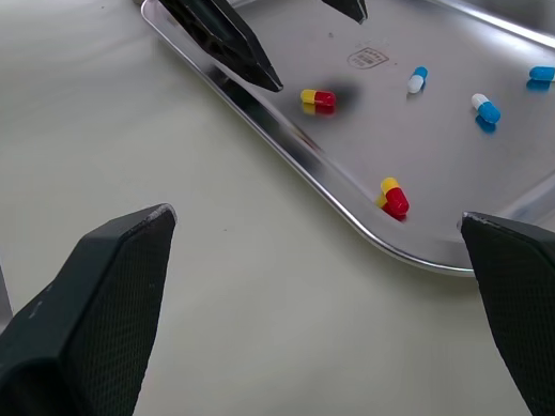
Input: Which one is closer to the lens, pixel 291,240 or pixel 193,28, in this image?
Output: Pixel 291,240.
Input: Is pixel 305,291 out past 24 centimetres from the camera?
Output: Nope.
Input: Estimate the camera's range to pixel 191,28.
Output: 22.0 centimetres.
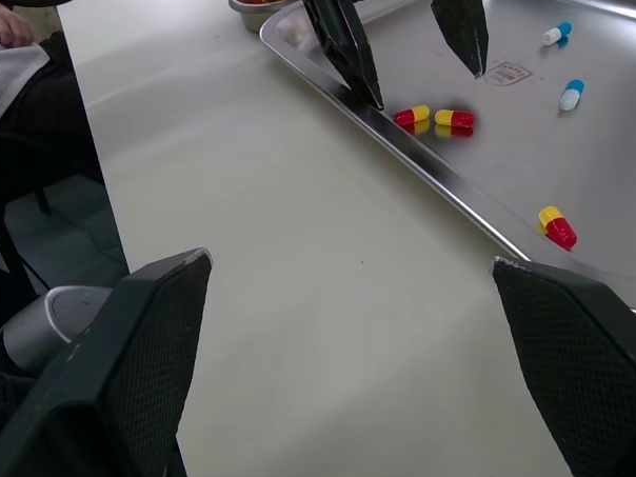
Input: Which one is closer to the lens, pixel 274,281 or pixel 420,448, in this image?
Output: Pixel 420,448.
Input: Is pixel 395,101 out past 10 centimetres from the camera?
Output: Yep.
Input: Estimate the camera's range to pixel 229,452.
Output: 12.9 centimetres.
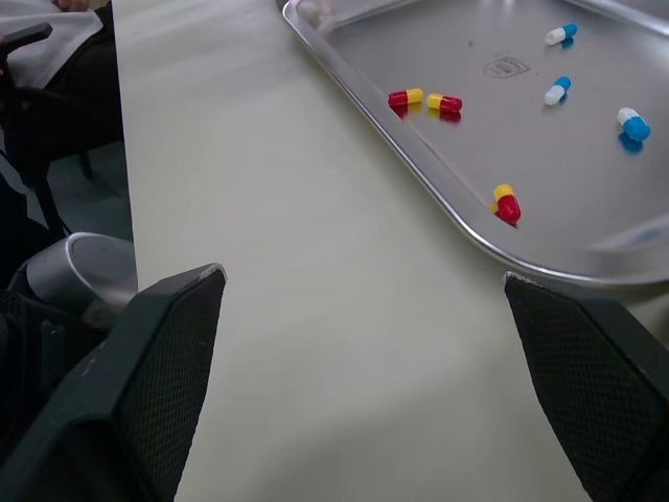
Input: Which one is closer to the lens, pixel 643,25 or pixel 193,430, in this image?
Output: Pixel 193,430.
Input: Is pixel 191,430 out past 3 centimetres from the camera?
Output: Yep.
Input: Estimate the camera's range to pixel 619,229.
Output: 15.2 centimetres.
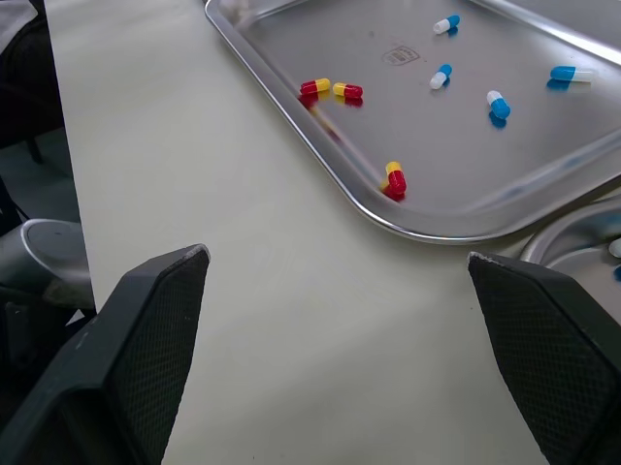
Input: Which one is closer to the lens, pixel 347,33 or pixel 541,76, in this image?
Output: Pixel 541,76.
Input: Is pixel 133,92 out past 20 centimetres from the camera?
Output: Yep.
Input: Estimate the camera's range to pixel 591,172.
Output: 14.4 centimetres.
